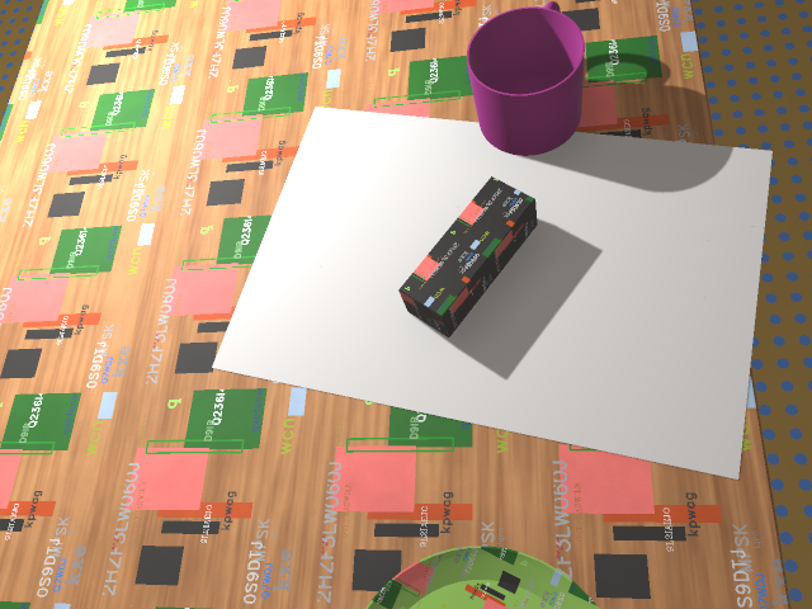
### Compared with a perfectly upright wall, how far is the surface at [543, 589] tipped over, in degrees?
62 degrees.

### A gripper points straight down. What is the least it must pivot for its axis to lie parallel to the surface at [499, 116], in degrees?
1 degree.

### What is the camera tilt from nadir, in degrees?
28 degrees.

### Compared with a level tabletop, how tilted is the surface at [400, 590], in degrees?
30 degrees.

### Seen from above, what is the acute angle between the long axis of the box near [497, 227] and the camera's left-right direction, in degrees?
52 degrees.

